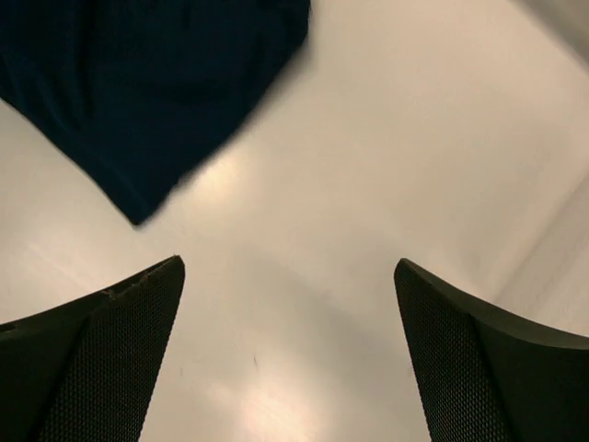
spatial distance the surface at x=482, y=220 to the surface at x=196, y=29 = 33 cm.
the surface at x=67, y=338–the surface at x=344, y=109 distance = 32 cm.
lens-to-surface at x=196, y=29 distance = 32 cm.
